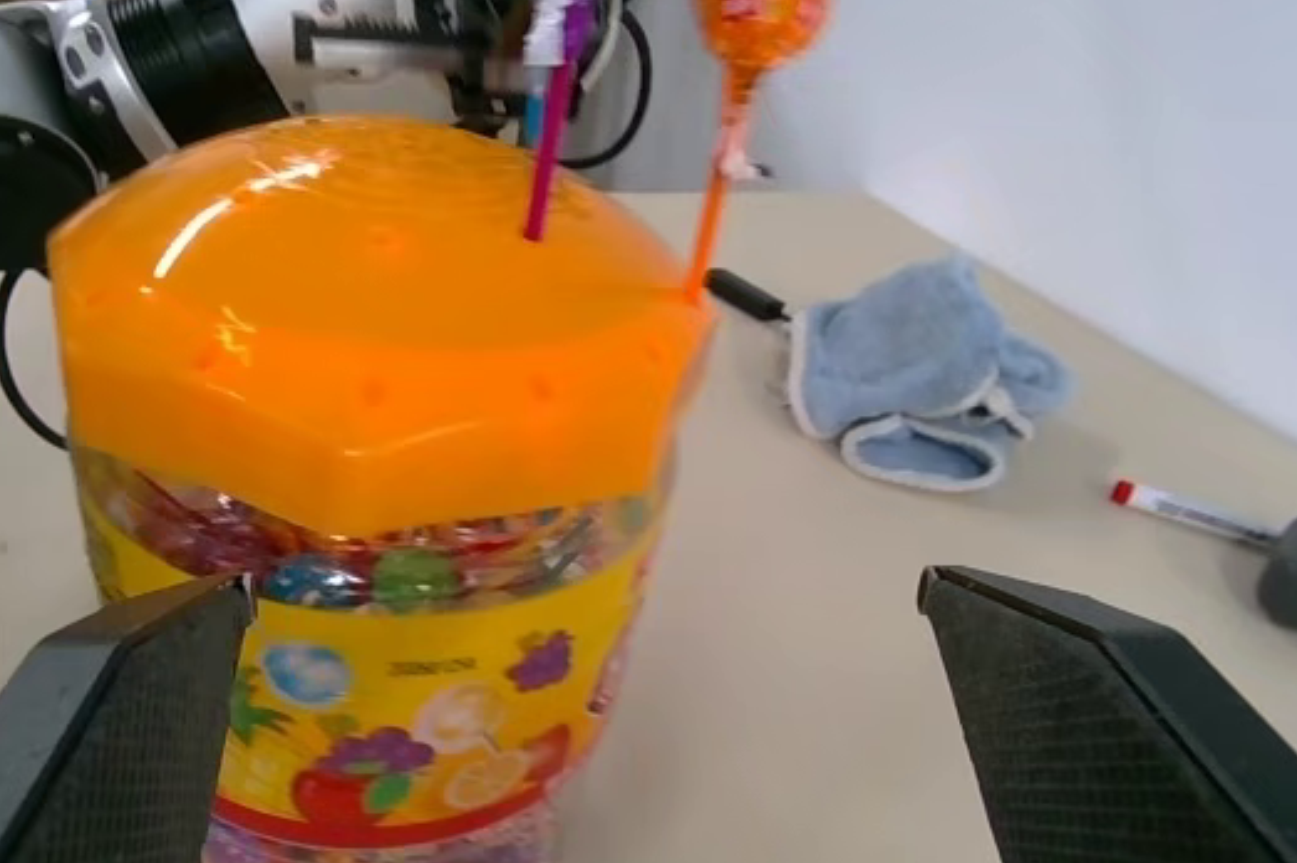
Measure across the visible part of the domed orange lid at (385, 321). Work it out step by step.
Physical size ≈ 11.6 cm
Opposite edges: (62, 359), (678, 287)
Size in pixels = √((678 - 62)² + (359 - 287)²) = 620 px
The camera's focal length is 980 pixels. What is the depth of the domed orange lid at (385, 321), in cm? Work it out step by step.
Depth = focal length × physical size / size in pixels = 980 × 11.6 / 620 = 18.3 cm
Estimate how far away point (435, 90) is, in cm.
30.7
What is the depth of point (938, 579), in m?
0.105
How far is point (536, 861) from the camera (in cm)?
29.1
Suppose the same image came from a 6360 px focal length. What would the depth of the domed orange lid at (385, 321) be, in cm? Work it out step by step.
Depth = focal length × physical size / size in pixels = 6360 × 11.6 / 620 = 119.0 cm
